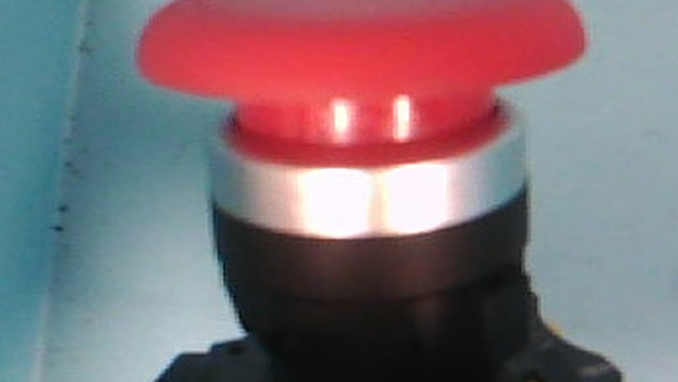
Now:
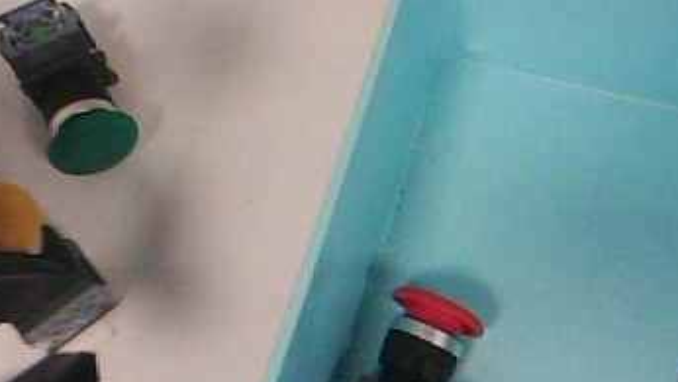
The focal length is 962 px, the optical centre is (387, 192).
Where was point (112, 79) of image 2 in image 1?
out of view
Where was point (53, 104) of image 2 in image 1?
out of view
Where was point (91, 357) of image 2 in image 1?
on the gripper
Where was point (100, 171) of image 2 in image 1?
out of view
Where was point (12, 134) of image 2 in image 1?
out of view
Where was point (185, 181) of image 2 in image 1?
out of view
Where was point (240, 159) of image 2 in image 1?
out of view
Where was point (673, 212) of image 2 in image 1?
out of view
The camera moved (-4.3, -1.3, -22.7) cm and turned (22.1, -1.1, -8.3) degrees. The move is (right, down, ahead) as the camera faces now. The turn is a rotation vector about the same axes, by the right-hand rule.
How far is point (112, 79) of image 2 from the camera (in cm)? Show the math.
In image 1: out of view, so can't triangulate
Depth by eye ≈ 44.1 cm
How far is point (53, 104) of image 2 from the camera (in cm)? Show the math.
In image 1: out of view, so can't triangulate
Depth by eye ≈ 41.6 cm
